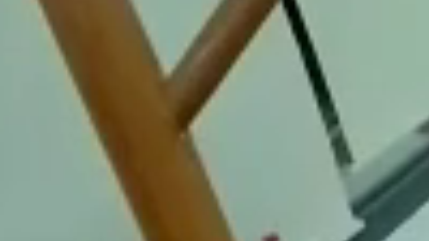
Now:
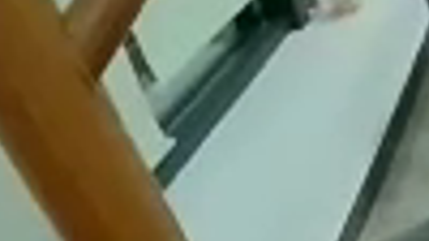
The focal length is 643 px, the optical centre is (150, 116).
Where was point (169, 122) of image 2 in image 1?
[363, 206]
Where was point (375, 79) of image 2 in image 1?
out of view
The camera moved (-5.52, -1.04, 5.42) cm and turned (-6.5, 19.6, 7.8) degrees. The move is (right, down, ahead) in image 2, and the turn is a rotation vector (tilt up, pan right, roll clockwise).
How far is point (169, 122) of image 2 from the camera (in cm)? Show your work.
Match in image 1: (363, 206)
Lens distortion: too large to triangulate
Estimated depth ≈ 154.9 cm
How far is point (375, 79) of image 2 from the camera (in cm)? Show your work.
Match in image 1: out of view, so can't triangulate
Estimated depth ≈ 178.2 cm
